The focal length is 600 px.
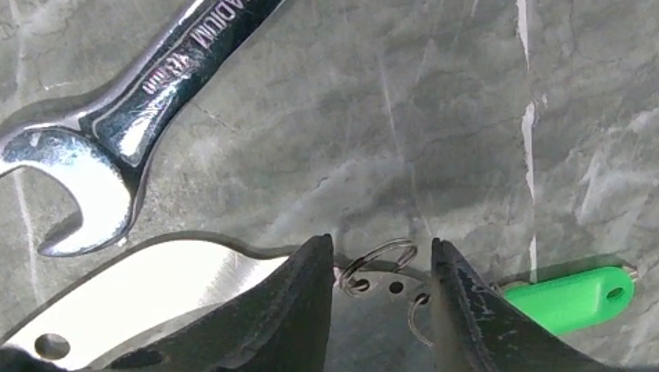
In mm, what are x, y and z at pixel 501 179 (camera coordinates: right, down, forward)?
(47, -2, 158)

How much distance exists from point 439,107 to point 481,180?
0.081ft

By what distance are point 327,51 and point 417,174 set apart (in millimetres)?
40

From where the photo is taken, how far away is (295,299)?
10.2 cm

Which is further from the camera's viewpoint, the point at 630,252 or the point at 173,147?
the point at 630,252

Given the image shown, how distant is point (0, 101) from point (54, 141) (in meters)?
0.014

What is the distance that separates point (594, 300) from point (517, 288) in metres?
0.025

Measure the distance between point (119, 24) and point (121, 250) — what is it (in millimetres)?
58

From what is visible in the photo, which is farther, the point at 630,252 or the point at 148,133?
the point at 630,252

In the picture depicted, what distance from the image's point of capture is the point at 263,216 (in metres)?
0.159

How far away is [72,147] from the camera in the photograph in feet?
0.472

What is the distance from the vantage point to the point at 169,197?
15.5cm

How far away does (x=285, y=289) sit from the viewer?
108mm

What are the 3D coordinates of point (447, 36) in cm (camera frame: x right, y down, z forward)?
(2.8, -3.6, 14.0)

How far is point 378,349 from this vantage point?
181 millimetres

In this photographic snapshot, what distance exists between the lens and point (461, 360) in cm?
7.7

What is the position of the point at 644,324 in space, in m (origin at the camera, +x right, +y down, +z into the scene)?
(0.104, 0.046, 0.185)

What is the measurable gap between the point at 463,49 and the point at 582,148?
0.045 meters

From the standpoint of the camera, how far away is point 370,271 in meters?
0.169

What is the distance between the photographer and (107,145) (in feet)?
0.474
